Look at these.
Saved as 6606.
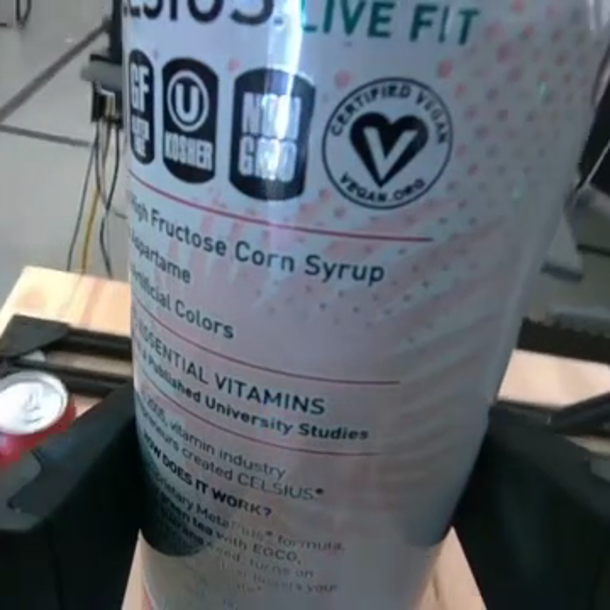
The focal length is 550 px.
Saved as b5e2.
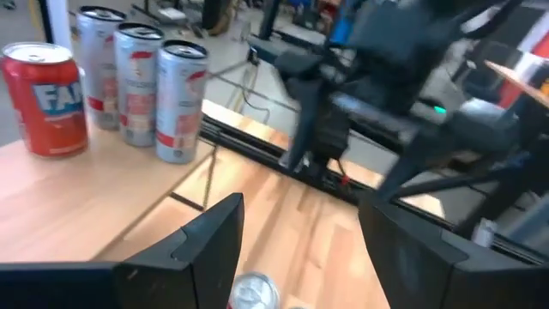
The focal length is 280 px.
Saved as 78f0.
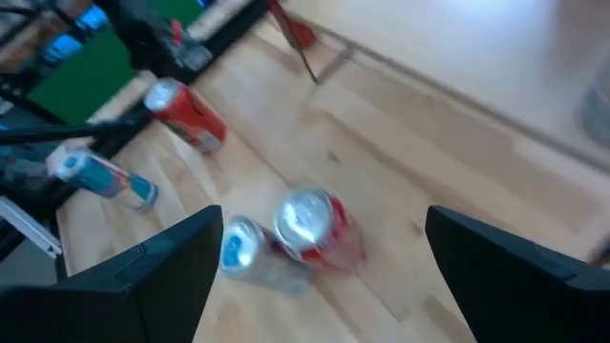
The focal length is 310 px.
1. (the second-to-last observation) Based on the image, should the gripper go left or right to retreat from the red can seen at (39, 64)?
right
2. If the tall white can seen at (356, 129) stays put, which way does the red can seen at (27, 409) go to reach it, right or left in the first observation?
right
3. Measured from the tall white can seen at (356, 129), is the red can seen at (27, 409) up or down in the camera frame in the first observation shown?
down
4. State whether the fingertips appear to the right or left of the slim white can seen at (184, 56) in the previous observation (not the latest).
right
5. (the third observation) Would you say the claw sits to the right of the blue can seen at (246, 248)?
yes
